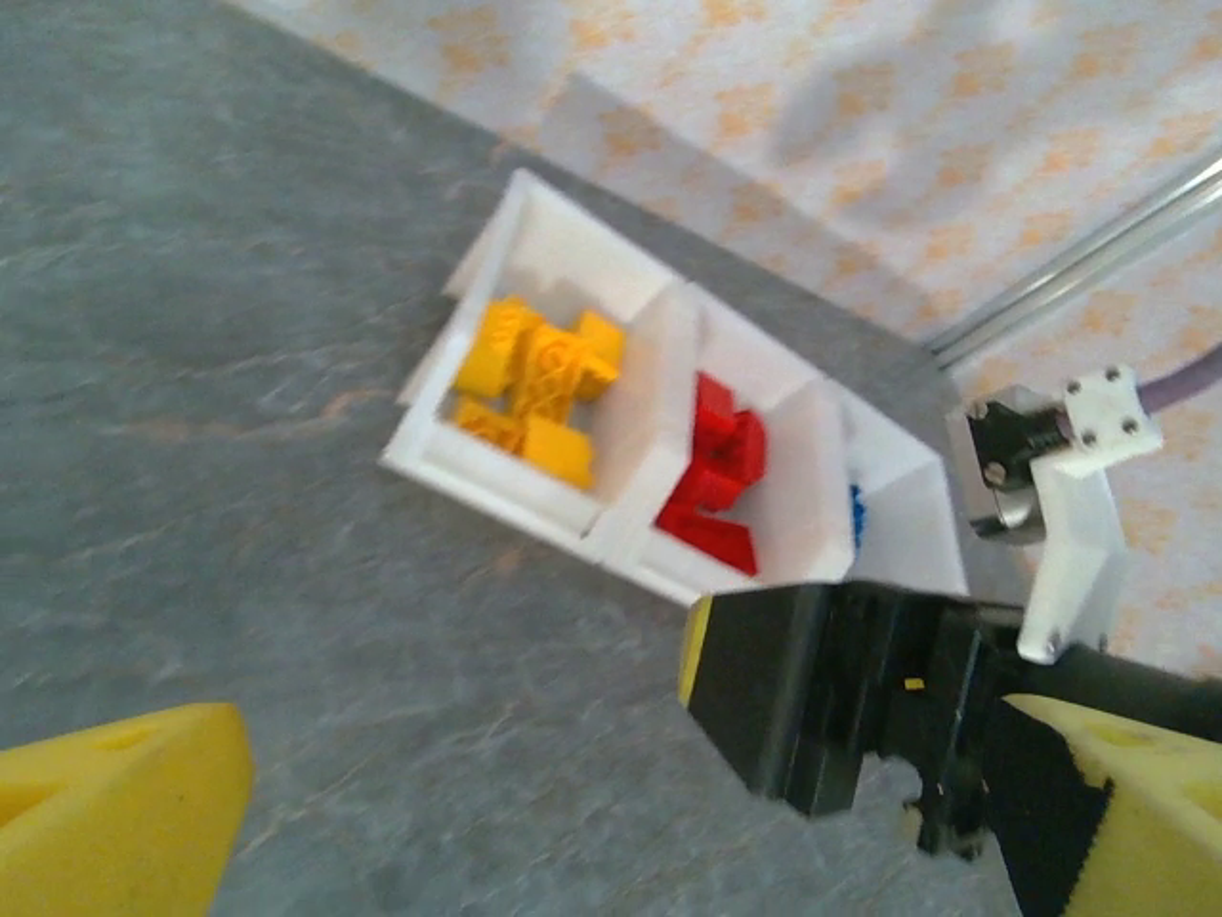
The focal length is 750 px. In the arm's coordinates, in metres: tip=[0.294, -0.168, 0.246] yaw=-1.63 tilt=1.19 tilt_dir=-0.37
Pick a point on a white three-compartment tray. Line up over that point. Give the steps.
White three-compartment tray: pixel (541, 249)
Spot straight below the gripper: (194, 901)
Gap right in the image: about 0.079 m
Gap up in the image: about 0.334 m
Image right, in the arm's axes = (cos(yaw), sin(yaw)) = (cos(-1.63), sin(-1.63)) = (-0.059, -0.998)
Image up, in the arm's axes = (-sin(yaw), cos(yaw)) = (0.998, -0.059)
Move = gap right * image right + gap up * image up = 0.079 * (-0.059, -0.998) + 0.334 * (0.998, -0.059) = (0.329, -0.099) m
Target = tip + move = (0.294, -0.168) + (0.329, -0.099) = (0.623, -0.267) m
Distance to move = sqrt(0.329^2 + (-0.099)^2) = 0.344 m
Lined up before the move (within 0.02 m)? 0.344 >= 0.02, so no
